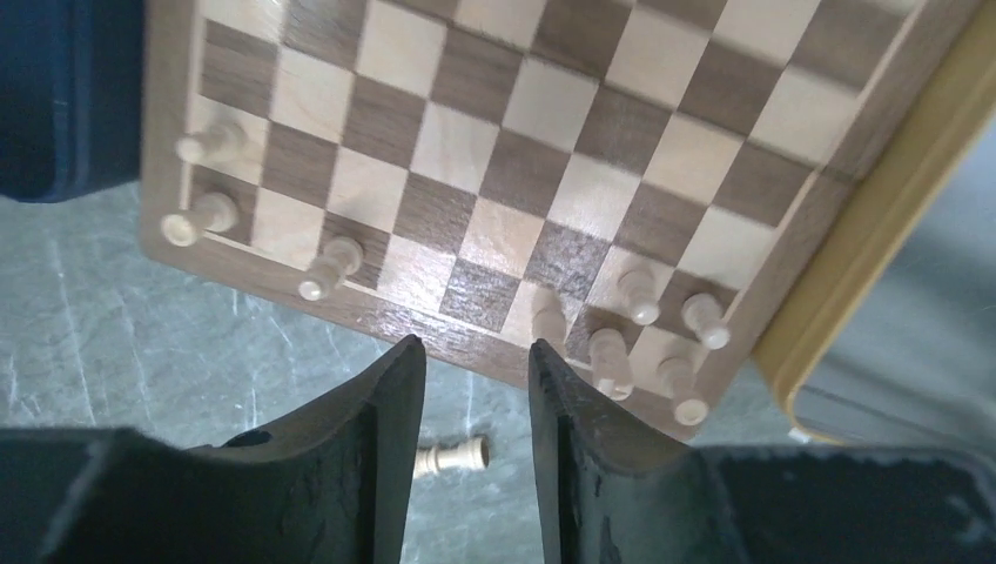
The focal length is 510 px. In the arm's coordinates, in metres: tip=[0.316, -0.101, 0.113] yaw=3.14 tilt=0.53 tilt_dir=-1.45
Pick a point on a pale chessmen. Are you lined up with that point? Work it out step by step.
Pale chessmen: at (337, 263)
Going straight down, the gripper lands at: (497, 258)
Gap right in the image ≈ -0.064 m
Gap up in the image ≈ 0.004 m
Image right, in the arm's axes = (cos(yaw), sin(yaw)) = (cos(3.14), sin(3.14)) = (-1.000, 0.002)
Image up, in the arm's axes = (-sin(yaw), cos(yaw)) = (-0.002, -1.000)
Move = gap right · image right + gap up · image up = -0.064 · (-1.000, 0.002) + 0.004 · (-0.002, -1.000) = (0.064, -0.004) m
Target = tip + move = (0.316, -0.101) + (0.064, -0.004) = (0.380, -0.105) m
Length of the move = √(0.064² + (-0.004)²) = 0.064 m
Lined up (within 0.02 m)? 0.064 ≥ 0.02, so no
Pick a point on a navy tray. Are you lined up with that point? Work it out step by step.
Navy tray: at (71, 40)
Going straight down, the gripper lands at: (497, 258)
Gap right in the image ≈ -0.146 m
Gap up in the image ≈ 0.087 m
Image right, in the arm's axes = (cos(yaw), sin(yaw)) = (cos(3.14), sin(3.14)) = (-1.000, 0.002)
Image up, in the arm's axes = (-sin(yaw), cos(yaw)) = (-0.002, -1.000)
Move = gap right · image right + gap up · image up = -0.146 · (-1.000, 0.002) + 0.087 · (-0.002, -1.000) = (0.146, -0.087) m
Target = tip + move = (0.316, -0.101) + (0.146, -0.087) = (0.462, -0.188) m
Length of the move = √(0.146² + (-0.087)²) = 0.170 m
Lined up (within 0.02 m)? 0.170 ≥ 0.02, so no
